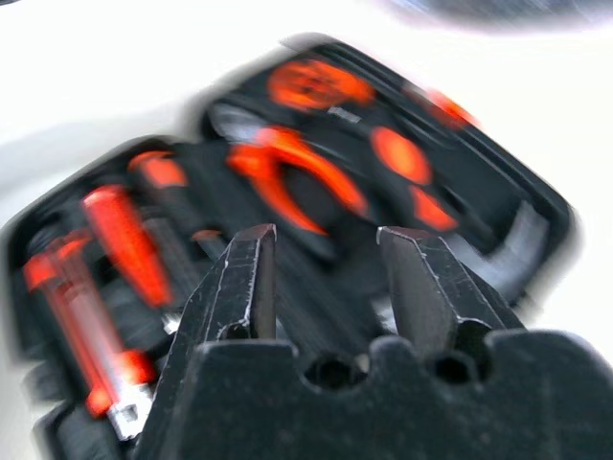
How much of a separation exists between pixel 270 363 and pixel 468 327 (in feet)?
0.109

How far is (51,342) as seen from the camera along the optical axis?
0.211 meters

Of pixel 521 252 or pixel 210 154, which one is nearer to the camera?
pixel 521 252

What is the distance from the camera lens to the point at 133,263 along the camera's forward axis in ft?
0.745

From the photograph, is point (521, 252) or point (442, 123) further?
point (442, 123)

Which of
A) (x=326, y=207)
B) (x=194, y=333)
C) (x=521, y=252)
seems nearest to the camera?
(x=194, y=333)

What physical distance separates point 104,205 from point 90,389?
0.112 m

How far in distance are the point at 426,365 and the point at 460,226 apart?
156 mm

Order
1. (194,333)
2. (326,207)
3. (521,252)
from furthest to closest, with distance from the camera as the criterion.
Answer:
(326,207), (521,252), (194,333)

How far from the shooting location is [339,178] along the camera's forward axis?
225mm

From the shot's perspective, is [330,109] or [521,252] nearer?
[521,252]

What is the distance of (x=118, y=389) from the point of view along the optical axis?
19.5 cm

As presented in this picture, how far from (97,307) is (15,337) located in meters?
0.043

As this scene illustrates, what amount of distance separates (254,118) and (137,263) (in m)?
0.118

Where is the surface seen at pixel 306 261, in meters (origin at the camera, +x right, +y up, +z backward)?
(0.002, -0.017, -0.204)

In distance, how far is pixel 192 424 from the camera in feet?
0.165

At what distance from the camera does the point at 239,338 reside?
0.209 ft

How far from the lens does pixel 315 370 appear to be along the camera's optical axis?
0.062 metres

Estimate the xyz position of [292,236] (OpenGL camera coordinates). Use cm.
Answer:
(-0.6, -0.4, -21.2)

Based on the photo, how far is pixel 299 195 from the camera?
231mm

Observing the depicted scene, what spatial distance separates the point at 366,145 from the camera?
0.755ft

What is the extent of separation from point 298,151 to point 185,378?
190 millimetres

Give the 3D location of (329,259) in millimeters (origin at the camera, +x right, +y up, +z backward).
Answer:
(14, -16, -204)
